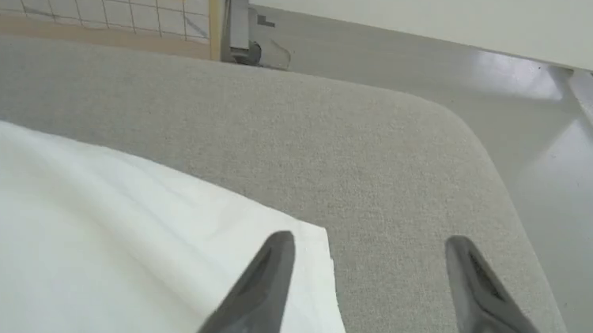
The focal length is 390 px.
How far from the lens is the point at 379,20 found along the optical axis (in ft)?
3.289

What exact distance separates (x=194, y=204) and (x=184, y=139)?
6.8cm

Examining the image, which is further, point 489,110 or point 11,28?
point 489,110

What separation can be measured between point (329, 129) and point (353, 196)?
0.242 ft

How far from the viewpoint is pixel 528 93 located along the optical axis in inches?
43.62

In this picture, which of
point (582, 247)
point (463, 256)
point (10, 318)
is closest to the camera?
point (463, 256)

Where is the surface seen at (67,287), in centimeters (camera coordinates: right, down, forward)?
(-12.1, 6.5, 21.8)

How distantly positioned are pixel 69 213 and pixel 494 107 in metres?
1.064

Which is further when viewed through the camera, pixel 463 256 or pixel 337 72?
pixel 337 72

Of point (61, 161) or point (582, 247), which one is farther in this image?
point (582, 247)

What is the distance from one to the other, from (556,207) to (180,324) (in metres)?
0.900

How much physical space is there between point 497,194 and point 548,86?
105.6 centimetres

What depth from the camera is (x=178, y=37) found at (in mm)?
862

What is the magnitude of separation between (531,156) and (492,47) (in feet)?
1.105

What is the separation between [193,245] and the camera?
22.9cm

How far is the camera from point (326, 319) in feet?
0.723

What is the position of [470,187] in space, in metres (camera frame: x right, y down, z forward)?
(0.157, 0.018, 0.333)

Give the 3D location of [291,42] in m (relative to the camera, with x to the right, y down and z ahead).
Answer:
(-0.008, -0.324, 1.067)

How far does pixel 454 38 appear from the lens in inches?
40.74

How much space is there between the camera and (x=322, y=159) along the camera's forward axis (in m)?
0.312

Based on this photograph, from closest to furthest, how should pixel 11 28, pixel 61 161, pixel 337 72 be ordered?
pixel 61 161, pixel 11 28, pixel 337 72

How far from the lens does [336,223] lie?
0.271 meters

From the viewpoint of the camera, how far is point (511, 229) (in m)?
0.315
